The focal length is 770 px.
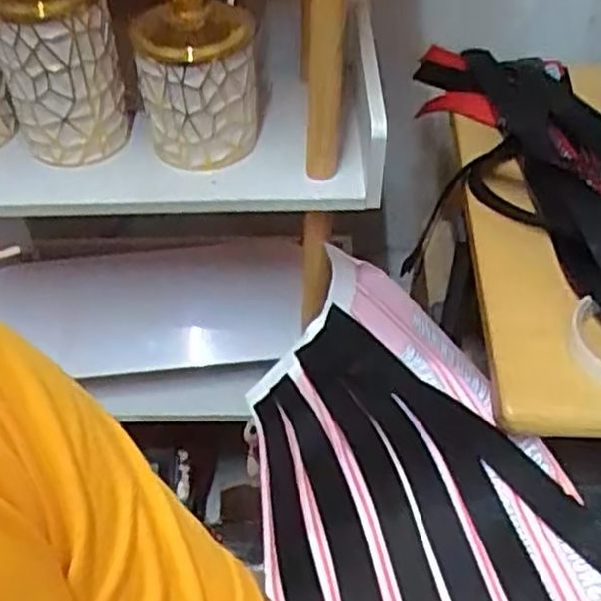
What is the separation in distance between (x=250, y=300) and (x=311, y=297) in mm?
242

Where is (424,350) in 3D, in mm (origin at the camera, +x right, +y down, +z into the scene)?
(103, 42, 642)

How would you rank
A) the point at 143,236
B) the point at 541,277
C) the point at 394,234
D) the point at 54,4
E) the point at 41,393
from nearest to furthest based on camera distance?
1. the point at 41,393
2. the point at 541,277
3. the point at 54,4
4. the point at 143,236
5. the point at 394,234

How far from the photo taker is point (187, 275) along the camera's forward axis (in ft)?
3.431

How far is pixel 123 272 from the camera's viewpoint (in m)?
1.092

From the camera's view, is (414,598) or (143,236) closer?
(414,598)

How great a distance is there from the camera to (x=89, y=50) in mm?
688

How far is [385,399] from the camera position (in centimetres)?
62.0

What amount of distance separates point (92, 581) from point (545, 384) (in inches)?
14.37

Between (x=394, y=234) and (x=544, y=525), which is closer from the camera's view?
(x=544, y=525)

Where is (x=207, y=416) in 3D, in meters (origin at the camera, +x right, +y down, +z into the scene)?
(-0.110, 0.137, 0.907)

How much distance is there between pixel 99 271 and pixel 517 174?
24.88 inches

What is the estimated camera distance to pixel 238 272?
1.006 m

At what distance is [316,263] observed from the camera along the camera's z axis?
2.515 ft

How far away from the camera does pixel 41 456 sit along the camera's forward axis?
0.767ft

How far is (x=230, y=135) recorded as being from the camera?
73.4 centimetres

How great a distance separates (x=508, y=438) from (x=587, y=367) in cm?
7.1

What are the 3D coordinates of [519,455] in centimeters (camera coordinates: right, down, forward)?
(14.6, 10.4, 51.7)

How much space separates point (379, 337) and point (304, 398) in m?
0.088

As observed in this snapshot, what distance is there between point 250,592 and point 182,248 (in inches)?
29.88

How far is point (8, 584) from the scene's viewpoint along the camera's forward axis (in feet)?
0.697

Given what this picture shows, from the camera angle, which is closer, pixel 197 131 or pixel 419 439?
pixel 419 439

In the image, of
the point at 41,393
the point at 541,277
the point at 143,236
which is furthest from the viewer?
the point at 143,236
